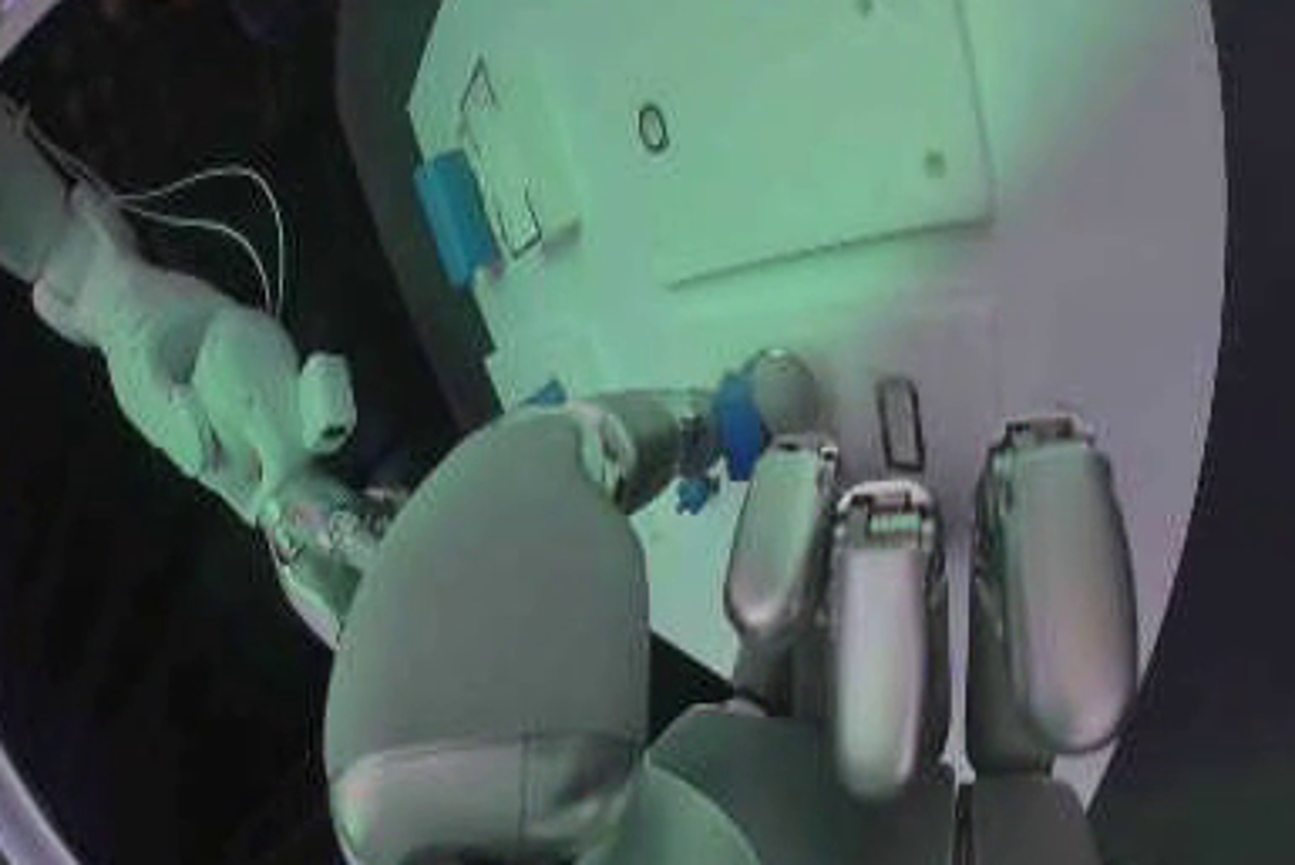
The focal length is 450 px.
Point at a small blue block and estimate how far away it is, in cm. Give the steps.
Pixel: (452, 196)
Edge pixels: (437, 154), (475, 269)
Size in the image = sqrt((475 - 437)^2 + (269 - 154)^2) = 121 px
Real size: about 5.9 cm
Depth = focal length * real size / size in the image = 450 * 5.9 / 121 = 21.9 cm
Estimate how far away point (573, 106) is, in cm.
14.9
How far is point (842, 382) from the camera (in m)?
0.128
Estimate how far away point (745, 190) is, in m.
0.118
